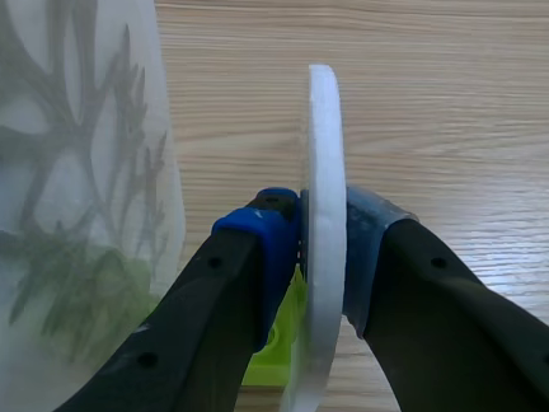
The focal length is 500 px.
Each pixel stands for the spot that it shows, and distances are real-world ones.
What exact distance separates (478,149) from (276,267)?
0.429ft

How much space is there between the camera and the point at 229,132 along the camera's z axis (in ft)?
0.690

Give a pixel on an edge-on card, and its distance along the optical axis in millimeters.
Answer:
(323, 244), 111 millimeters

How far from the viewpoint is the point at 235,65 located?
0.766ft

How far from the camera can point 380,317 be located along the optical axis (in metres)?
0.125

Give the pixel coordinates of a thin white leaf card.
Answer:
[320,159]

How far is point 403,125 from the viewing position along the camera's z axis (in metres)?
0.221

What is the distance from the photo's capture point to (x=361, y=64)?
0.792 ft

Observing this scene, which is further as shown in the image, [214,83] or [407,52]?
[407,52]

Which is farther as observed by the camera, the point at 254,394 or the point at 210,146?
the point at 210,146

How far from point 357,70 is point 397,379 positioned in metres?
0.160

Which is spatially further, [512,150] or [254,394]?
[512,150]

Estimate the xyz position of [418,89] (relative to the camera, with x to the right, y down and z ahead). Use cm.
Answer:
(6.8, -5.5, 23.5)

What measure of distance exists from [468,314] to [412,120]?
0.148 m

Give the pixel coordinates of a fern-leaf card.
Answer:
[13,167]

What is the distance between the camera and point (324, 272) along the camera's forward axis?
111mm

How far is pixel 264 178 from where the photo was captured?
19.9 centimetres

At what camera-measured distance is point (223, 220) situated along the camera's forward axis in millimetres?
126

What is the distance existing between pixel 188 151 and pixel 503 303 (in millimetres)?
141

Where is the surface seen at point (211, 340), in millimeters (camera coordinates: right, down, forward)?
(-11, 24, 90)
